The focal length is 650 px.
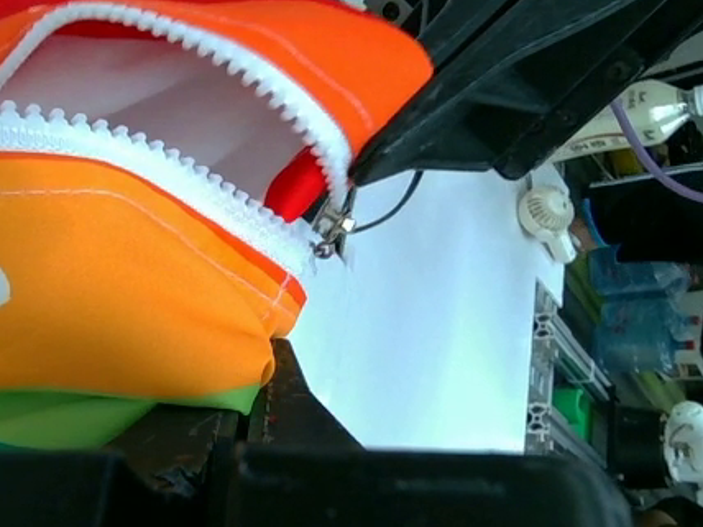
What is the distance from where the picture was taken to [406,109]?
152mm

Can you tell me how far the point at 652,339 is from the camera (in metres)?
3.95

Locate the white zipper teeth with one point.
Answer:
(84,123)

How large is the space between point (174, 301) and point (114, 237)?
0.044 feet

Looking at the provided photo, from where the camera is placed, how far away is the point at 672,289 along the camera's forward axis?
4132 mm

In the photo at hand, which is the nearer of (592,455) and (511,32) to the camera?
(511,32)

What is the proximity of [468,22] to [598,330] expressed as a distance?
4.28m

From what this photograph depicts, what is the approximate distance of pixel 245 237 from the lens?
0.12 m

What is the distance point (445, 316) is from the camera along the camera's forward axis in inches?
25.42

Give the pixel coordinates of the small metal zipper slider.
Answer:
(329, 225)

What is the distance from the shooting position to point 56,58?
12.5 cm

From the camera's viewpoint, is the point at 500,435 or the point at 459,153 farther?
the point at 500,435

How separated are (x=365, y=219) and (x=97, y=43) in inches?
16.83

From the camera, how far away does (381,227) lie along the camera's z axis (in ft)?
1.88

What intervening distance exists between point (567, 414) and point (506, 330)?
0.18m

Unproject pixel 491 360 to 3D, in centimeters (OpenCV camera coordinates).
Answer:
(15.0, 10.5, 71.6)

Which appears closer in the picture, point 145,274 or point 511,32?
point 145,274

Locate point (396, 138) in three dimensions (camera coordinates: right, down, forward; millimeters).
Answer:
(10, -29, 151)

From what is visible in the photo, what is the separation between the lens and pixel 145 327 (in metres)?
0.09
